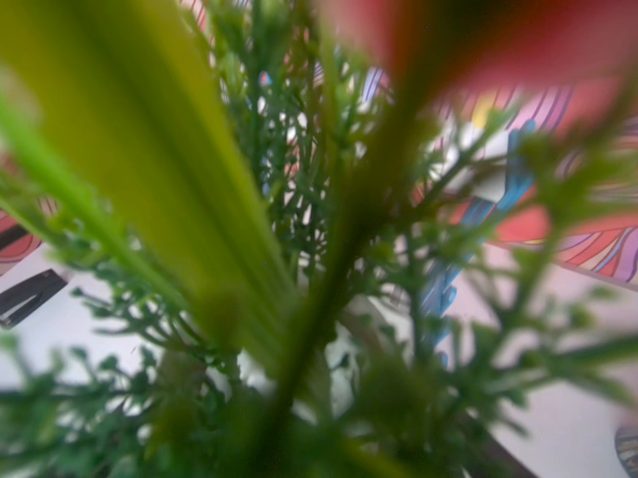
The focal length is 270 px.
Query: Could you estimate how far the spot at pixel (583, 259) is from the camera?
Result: 569 millimetres.
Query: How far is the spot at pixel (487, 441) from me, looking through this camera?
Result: 68 millimetres.
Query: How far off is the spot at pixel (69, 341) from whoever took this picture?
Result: 383 millimetres.
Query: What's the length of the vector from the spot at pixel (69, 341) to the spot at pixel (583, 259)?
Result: 922 millimetres.
